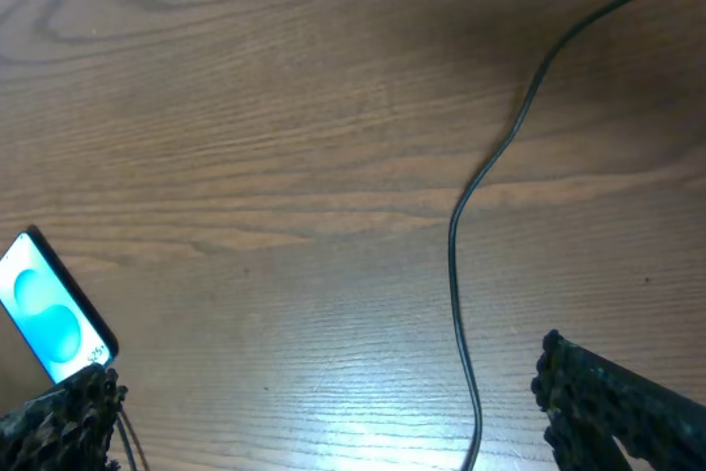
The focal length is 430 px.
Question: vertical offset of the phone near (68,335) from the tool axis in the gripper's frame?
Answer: down: 17.3 cm

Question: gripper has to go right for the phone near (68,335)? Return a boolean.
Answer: false

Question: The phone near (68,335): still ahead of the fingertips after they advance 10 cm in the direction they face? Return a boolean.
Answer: true

